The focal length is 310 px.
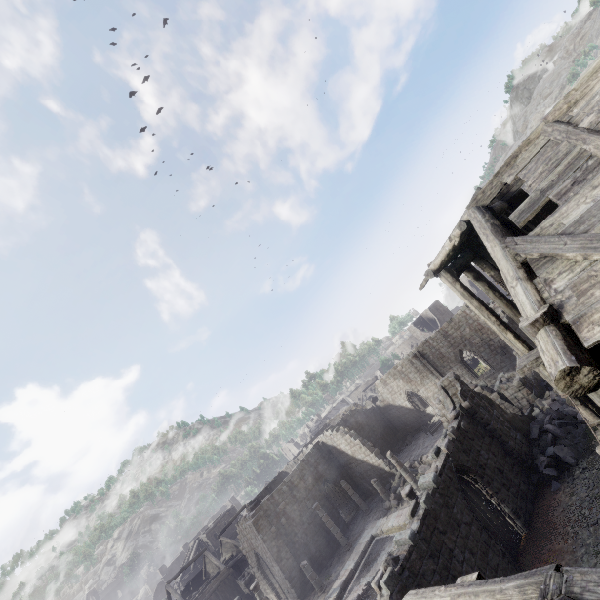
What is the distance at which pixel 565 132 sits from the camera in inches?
270

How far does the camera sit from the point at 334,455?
3212 centimetres

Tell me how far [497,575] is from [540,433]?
7.98m

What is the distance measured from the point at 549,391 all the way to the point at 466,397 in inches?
268

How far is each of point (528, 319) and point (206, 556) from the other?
158 feet

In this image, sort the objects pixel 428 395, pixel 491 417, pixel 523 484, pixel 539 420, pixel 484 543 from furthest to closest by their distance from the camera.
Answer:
1. pixel 428 395
2. pixel 539 420
3. pixel 491 417
4. pixel 523 484
5. pixel 484 543

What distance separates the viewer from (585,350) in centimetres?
436

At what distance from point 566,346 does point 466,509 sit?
10466mm

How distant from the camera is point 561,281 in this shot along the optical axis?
5.19 m

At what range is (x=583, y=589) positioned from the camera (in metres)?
2.22

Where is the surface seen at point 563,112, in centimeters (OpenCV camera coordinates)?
(632, -447, 738)

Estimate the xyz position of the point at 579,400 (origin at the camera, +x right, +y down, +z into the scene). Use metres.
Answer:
(8.15, 2.93, 8.99)

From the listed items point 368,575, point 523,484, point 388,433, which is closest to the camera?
point 523,484

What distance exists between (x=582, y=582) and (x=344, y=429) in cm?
3019

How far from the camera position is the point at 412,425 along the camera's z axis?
36.5 m

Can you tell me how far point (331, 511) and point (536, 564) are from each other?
21242mm

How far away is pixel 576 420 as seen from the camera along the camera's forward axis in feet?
49.5

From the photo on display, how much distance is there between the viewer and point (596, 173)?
5653mm

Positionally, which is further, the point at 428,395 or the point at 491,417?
the point at 428,395

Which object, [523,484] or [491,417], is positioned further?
[491,417]

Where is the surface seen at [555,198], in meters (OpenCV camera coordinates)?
(5.27, -2.08, 6.35)

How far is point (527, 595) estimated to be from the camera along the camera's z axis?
8.43 feet

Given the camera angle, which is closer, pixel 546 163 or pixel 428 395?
pixel 546 163
